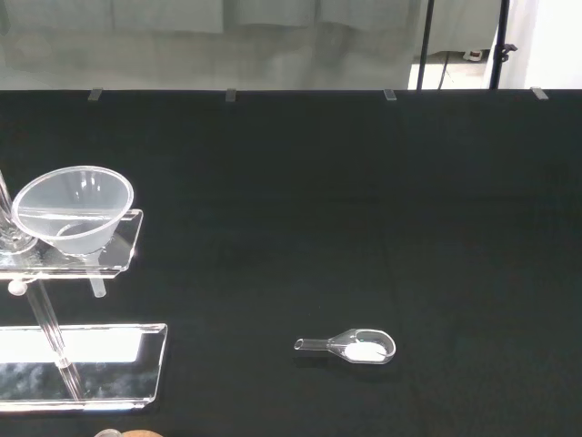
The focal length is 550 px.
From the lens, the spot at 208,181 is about 32.4 inches away.
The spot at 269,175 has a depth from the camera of 33.0 inches.
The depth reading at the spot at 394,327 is 24.5 inches.
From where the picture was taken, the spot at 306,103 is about 39.8 inches away.
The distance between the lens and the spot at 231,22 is 40.4 inches.
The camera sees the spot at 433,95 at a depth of 41.0 inches.
